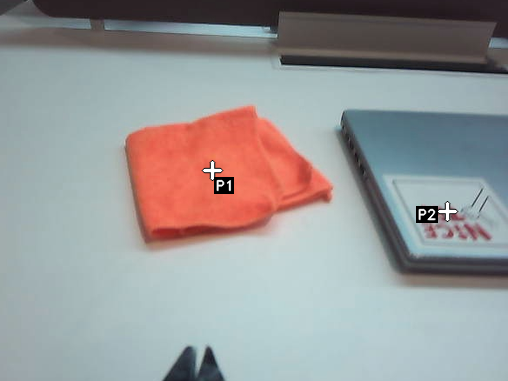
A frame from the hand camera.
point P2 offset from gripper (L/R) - 173mm to the right
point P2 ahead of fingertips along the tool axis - 208mm
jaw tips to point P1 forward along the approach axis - 263mm
